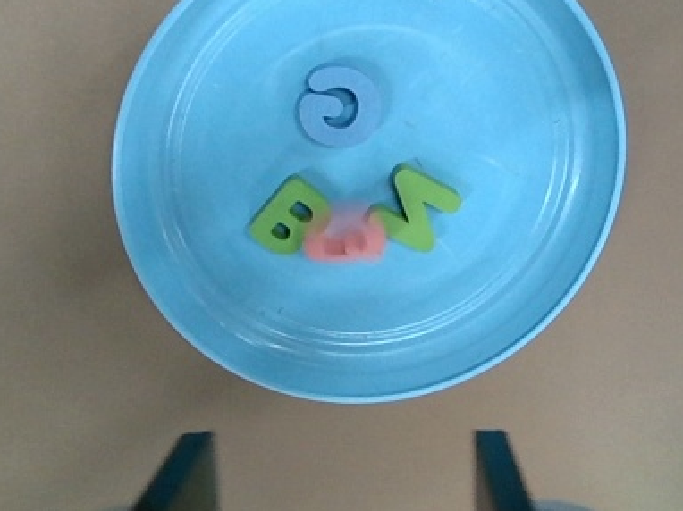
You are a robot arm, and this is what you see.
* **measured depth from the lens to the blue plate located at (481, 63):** 10.7 inches
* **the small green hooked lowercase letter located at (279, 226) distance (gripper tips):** 5.3 inches
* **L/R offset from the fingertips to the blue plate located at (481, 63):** 1.9 inches right
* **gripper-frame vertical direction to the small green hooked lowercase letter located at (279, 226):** Up
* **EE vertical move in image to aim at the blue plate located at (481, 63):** Up
